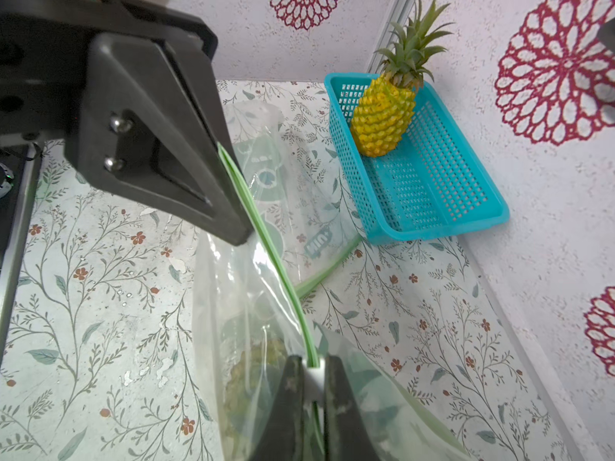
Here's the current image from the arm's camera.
Prompt: Is it the case that point (135, 242) lies farther from the camera than point (146, 188)? Return a boolean.
Response: true

Prompt: please estimate depth for point (176, 329)
Measure in cm. No need to be exact.
Response: It's roughly 36cm from the lens.

Prompt: Check which of point (114, 295) and point (67, 444) is farther from the camera.
Response: Point (114, 295) lies farther out.

Prompt: distance from camera to point (586, 112) in cm? No need to be exact.
Response: About 35cm from the camera.

